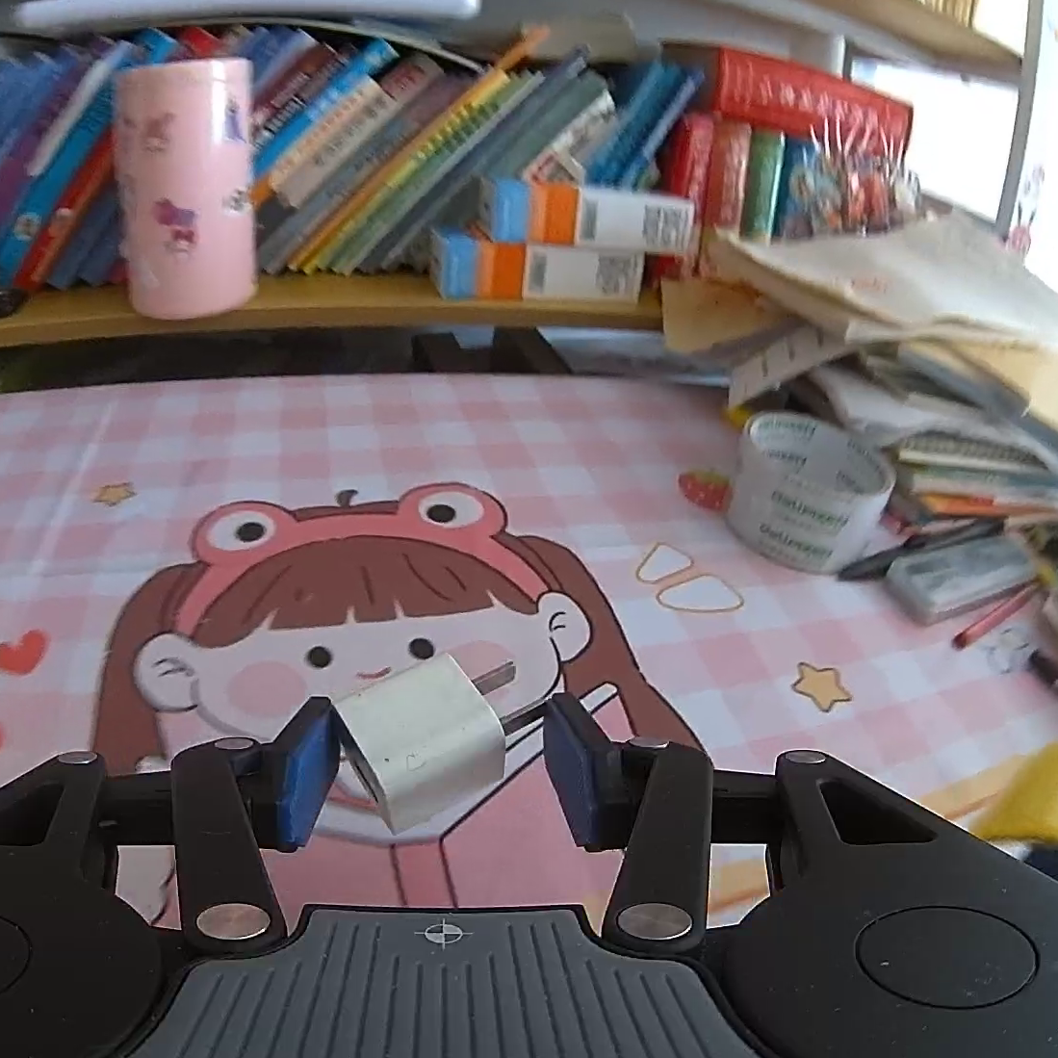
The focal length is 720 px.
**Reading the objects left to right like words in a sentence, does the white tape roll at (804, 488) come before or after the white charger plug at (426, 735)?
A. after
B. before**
A

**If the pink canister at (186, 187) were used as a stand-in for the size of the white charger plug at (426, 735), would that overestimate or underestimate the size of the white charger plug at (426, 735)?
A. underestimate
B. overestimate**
B

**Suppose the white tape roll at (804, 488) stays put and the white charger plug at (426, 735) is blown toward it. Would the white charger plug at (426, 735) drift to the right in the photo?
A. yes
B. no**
A

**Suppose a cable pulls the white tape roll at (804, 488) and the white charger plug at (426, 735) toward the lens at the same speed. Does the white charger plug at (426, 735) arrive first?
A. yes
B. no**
A

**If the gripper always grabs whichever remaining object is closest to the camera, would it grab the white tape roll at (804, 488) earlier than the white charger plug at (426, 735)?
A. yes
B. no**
B

